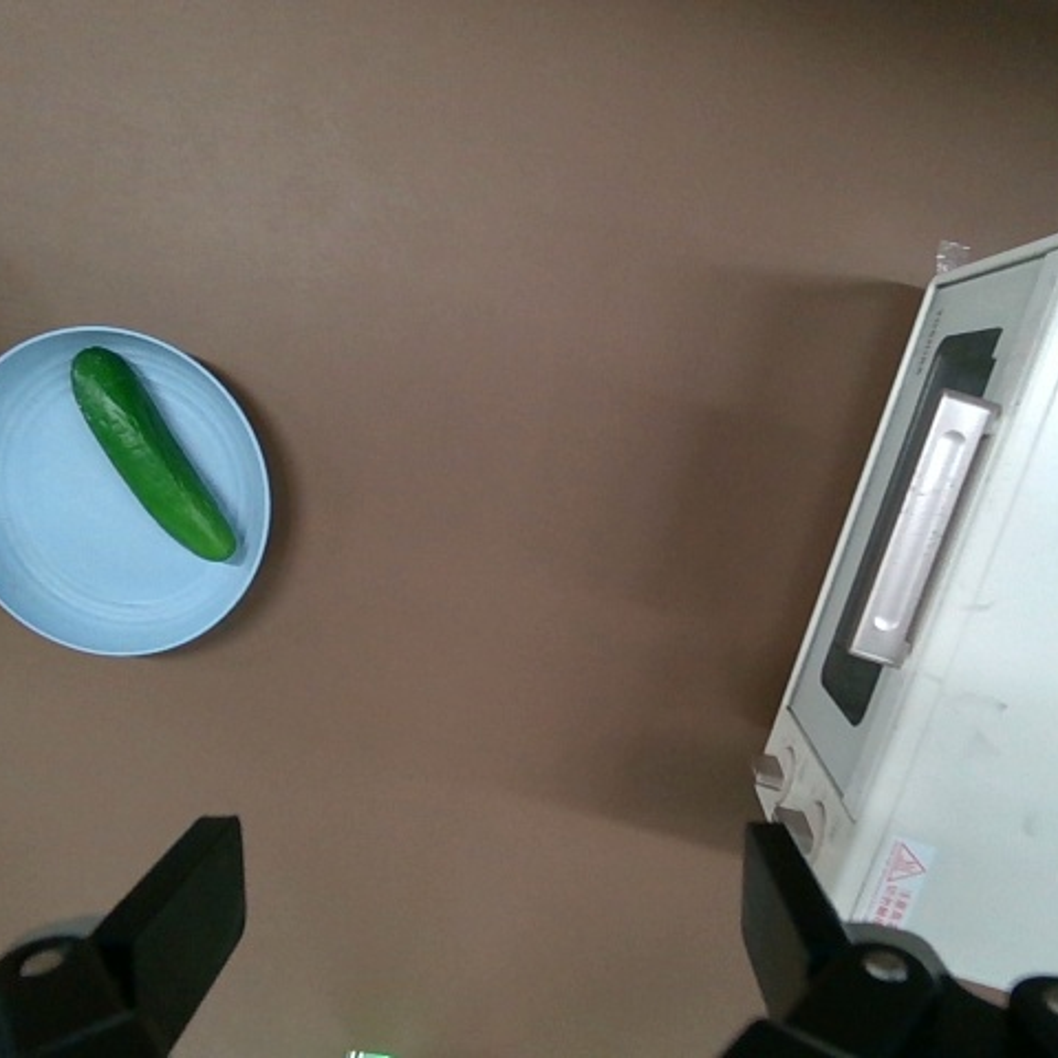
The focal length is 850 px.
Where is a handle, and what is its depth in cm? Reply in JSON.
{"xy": [962, 419], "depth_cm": 39.2}
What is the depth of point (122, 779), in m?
0.638
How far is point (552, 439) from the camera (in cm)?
59.0
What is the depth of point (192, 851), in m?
0.122
